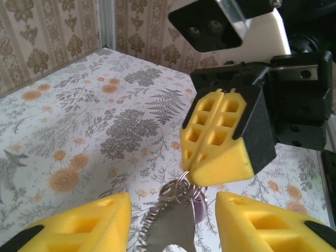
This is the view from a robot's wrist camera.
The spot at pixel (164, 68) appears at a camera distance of 678 millimeters.
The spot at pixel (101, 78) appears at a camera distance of 582 millimeters.
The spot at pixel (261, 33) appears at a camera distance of 134 millimeters.
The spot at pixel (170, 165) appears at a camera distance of 387 millimeters.
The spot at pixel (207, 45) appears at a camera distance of 143 millimeters.
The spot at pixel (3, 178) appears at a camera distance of 324 millimeters.
